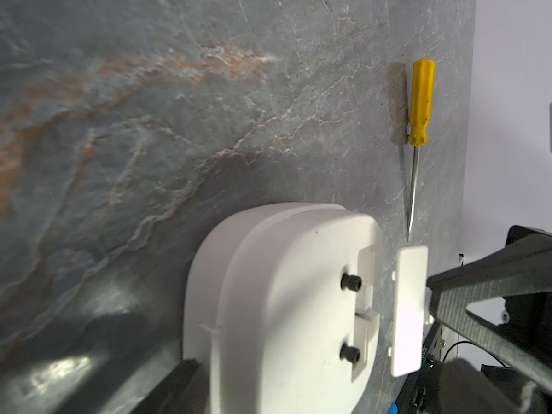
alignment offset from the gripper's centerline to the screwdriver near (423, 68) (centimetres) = right: 8.8, then up: 6.3
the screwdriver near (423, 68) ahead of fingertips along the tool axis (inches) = 8.5
